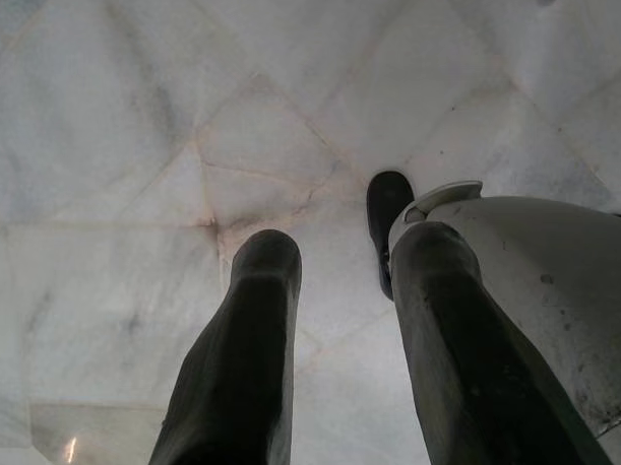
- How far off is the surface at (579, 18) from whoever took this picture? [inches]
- 20.3 in
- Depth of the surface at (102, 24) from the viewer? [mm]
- 581 mm
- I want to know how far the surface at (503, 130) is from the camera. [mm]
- 544 mm
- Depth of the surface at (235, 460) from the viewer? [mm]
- 73 mm
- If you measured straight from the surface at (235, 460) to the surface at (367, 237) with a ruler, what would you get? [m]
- 0.517 m
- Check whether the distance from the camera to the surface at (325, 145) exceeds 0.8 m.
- no
